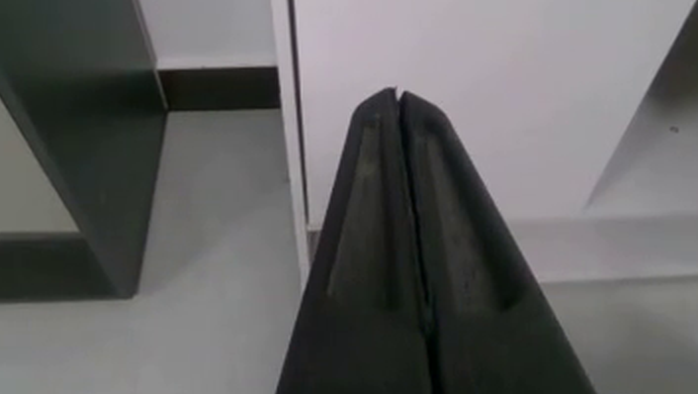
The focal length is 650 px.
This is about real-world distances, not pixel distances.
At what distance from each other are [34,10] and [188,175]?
1.173 ft

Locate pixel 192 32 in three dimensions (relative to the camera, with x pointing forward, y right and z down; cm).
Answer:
(82.1, -20.2, -21.3)

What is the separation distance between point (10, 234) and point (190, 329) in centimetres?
22.6

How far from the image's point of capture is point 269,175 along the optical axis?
0.83 m

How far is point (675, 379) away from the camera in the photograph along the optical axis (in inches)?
29.47

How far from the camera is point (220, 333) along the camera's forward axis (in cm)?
75.3

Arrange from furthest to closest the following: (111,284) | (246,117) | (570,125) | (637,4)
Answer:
(246,117)
(111,284)
(570,125)
(637,4)

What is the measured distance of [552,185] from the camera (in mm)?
621

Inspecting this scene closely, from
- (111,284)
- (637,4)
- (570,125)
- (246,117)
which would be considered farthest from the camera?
(246,117)

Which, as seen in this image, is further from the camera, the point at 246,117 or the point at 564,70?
the point at 246,117

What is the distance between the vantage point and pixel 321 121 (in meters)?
0.51

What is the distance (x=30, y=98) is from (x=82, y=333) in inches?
13.79

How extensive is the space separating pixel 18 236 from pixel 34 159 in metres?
0.13

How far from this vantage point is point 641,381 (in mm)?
745

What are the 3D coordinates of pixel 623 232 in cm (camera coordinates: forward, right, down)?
(78.6, 33.3, 4.2)

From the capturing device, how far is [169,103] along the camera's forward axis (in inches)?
35.44

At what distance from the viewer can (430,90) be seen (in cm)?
49.2

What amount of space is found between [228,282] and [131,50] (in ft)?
0.97

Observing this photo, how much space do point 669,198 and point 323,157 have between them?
1.223 feet

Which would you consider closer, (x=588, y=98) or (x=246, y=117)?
(x=588, y=98)

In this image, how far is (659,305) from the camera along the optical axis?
2.569ft

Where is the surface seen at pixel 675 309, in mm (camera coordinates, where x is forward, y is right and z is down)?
(781, 390, 134)

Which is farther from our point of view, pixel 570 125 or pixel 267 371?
pixel 267 371
